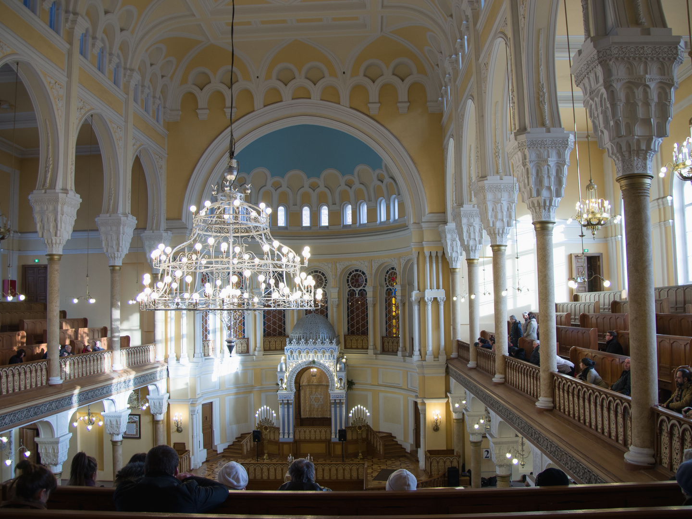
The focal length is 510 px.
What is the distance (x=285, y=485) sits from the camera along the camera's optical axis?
3674mm

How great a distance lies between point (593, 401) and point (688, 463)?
119 inches

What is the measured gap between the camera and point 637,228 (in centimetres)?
453

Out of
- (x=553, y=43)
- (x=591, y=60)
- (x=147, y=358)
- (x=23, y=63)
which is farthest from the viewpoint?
(x=147, y=358)

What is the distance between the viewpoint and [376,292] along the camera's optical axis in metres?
19.8

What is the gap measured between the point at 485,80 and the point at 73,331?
12664mm

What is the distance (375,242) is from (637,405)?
15.5 metres

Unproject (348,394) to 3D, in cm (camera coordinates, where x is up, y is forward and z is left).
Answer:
(-511, 1928, -8)

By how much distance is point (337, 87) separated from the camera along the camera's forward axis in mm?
16531

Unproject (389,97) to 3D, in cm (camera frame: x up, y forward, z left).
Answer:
(524, 1655, -140)

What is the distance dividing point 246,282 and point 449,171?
31.8 ft

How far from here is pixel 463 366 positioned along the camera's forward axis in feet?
44.1

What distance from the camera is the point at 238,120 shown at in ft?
54.4

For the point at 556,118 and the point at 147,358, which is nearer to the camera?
the point at 556,118

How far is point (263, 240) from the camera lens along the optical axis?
8015 millimetres

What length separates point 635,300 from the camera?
179 inches

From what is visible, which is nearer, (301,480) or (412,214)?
(301,480)

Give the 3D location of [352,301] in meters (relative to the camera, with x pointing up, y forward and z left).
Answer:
(-1.66, 20.41, -0.28)

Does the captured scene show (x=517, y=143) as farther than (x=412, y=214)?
No

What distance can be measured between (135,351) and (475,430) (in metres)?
9.34

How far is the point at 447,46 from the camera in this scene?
13.4 metres

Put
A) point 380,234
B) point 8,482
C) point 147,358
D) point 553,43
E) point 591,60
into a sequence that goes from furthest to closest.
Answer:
point 380,234 → point 147,358 → point 553,43 → point 591,60 → point 8,482

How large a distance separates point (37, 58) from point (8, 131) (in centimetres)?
886
